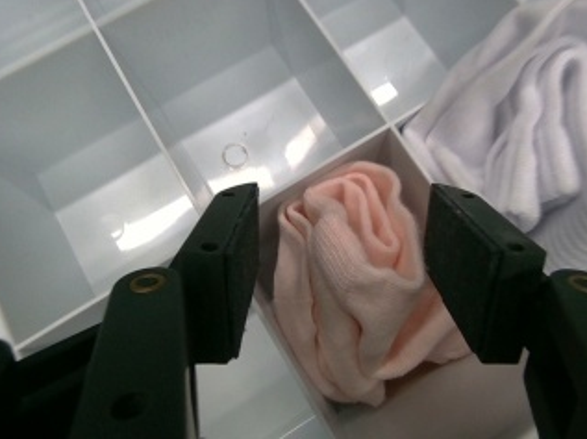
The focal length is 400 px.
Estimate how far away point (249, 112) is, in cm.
18.1
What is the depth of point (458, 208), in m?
0.082
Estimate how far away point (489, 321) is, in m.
0.070
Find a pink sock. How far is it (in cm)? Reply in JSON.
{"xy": [360, 273], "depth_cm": 9.8}
